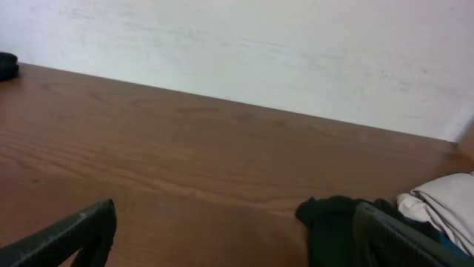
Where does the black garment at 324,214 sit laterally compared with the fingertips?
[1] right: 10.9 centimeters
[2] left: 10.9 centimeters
[1]
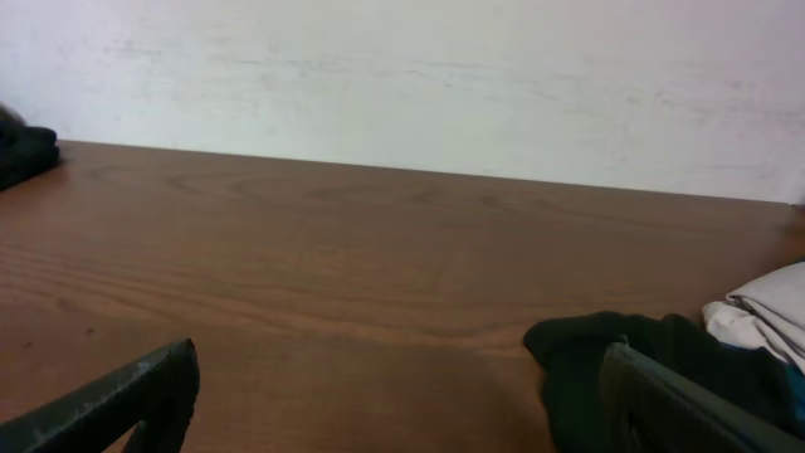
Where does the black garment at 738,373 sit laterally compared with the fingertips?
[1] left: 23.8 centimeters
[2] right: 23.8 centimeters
[2]
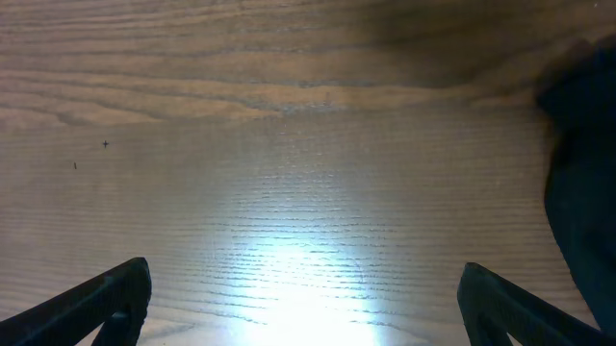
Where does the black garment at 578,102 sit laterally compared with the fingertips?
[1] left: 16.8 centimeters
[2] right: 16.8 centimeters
[2]
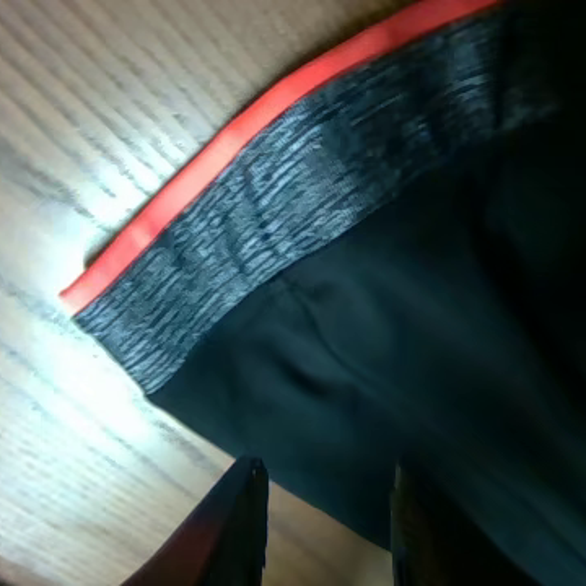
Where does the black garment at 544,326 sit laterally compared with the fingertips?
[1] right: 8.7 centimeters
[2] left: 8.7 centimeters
[1]
